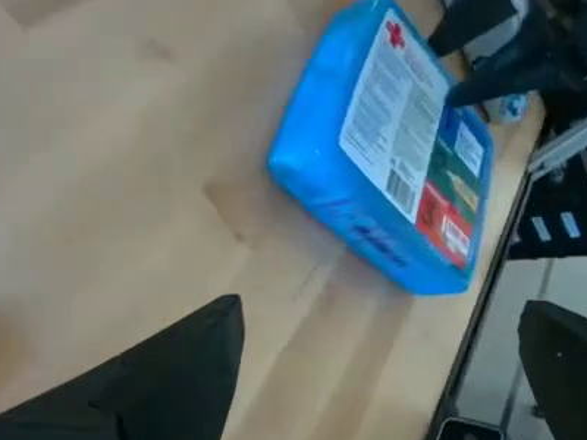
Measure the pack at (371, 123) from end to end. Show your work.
True span ≈ 16.1 cm
Endpoints: (304, 67), (484, 217)
Span in the image = √((484 − 304)² + (217 − 67)²) = 234 px
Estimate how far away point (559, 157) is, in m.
0.527
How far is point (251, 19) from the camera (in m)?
0.258
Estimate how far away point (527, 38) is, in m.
0.281
